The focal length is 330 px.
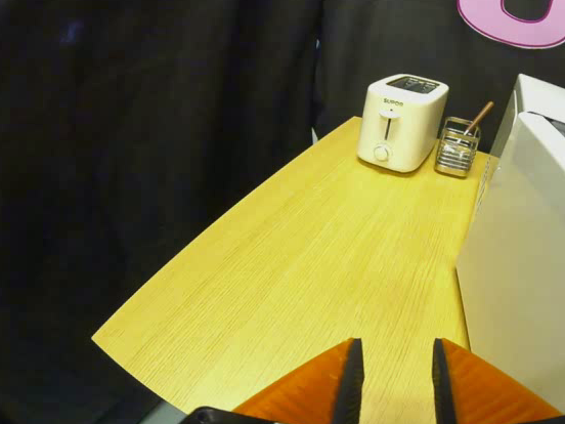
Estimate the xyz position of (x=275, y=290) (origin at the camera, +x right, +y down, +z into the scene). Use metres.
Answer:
(-0.012, 0.101, 0.371)

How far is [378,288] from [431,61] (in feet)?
1.983

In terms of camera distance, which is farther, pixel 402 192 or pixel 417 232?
pixel 402 192

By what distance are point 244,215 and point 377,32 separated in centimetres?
57.4

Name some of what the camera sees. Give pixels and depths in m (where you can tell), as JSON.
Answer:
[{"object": "wooden table", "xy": [300, 270], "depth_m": 0.393}, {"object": "toaster", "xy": [400, 122], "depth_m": 0.493}, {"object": "small glass holder", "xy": [458, 146]}]

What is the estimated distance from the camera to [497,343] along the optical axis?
0.216m

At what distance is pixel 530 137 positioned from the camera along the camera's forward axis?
204 mm

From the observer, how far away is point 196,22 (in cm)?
45.2

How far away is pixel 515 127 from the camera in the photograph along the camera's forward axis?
0.234m

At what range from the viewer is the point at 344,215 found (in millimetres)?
474

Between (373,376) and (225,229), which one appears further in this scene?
(225,229)

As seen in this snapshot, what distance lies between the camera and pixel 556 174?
163 millimetres

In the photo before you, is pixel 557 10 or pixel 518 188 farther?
pixel 557 10

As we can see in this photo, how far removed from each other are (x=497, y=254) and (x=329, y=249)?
0.218 m

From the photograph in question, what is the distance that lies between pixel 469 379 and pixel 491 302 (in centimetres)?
20.6

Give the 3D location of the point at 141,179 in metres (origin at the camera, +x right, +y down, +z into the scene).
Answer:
(-0.251, -0.058, 0.532)

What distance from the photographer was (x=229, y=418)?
7.8 cm

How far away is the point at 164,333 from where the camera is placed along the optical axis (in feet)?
1.072
